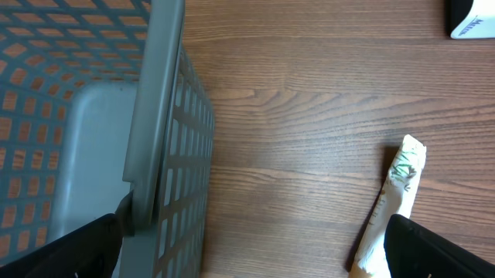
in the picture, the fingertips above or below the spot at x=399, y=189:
Below
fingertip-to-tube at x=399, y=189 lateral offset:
Right: 196 millimeters
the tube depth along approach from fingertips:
193 millimeters
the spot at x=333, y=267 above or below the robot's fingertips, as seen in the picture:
Below
